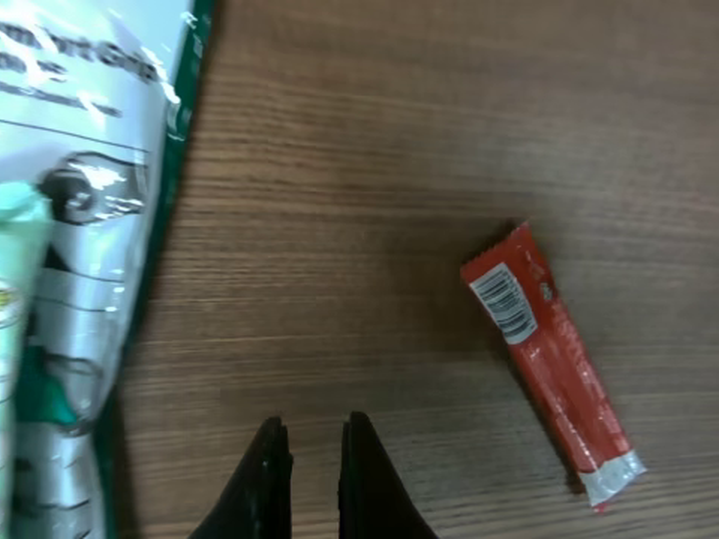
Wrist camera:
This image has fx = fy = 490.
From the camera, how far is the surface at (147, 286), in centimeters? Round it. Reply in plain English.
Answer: The camera is separated from the surface at (147, 286) by 15 cm.
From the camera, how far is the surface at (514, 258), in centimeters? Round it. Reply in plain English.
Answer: The camera is separated from the surface at (514, 258) by 19 cm.
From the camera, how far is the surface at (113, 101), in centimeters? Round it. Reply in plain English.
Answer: The camera is separated from the surface at (113, 101) by 12 cm.
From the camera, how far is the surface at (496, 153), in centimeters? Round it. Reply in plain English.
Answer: The camera is separated from the surface at (496, 153) by 19 cm.
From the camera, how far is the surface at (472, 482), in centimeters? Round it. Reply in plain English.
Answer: The camera is separated from the surface at (472, 482) by 22 cm.
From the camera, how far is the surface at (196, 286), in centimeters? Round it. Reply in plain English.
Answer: The camera is separated from the surface at (196, 286) by 16 cm.
